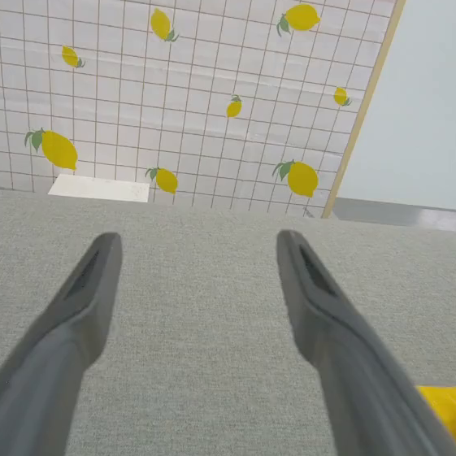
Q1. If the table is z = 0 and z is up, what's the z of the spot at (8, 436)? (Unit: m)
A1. about 0.155 m

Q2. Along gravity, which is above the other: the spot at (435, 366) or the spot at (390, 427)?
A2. the spot at (390, 427)

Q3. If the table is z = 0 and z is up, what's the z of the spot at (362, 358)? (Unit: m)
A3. about 0.163 m

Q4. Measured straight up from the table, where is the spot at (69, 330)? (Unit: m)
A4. about 0.154 m

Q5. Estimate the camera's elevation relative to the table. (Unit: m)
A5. about 0.217 m

